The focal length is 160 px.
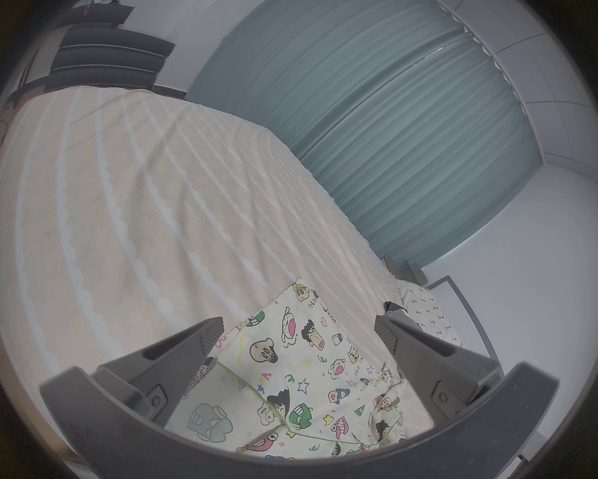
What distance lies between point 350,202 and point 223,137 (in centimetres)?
119.2

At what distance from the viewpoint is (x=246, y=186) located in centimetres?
41.7

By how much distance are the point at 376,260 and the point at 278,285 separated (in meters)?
1.00

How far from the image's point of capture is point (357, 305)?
0.49m

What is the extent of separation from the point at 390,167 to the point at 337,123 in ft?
1.90

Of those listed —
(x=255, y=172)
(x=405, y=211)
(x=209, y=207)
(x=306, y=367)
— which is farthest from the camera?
(x=405, y=211)

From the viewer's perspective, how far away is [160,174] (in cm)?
22.9

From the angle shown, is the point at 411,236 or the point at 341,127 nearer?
the point at 341,127

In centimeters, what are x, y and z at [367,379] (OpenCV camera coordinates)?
(17.0, 34.2, 29.5)

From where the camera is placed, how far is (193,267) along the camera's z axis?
20.3 cm

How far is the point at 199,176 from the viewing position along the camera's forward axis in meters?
0.31

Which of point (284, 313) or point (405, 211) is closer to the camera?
point (284, 313)

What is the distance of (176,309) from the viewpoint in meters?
0.15

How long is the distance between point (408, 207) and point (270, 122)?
1483 mm

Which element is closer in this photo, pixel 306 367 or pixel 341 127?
pixel 306 367

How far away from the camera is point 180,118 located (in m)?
0.36

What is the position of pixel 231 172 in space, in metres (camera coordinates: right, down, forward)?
(-0.180, -0.181, 0.406)

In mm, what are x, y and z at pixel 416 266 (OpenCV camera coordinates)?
(1285, 301, 1485)

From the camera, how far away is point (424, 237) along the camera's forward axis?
4.468 ft

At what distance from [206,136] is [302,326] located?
585 millimetres

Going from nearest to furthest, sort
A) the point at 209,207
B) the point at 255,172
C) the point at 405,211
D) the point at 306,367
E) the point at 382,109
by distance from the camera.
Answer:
the point at 306,367
the point at 209,207
the point at 255,172
the point at 382,109
the point at 405,211

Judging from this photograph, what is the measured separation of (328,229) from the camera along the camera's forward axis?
67.4 cm

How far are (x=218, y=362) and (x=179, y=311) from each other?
0.08m
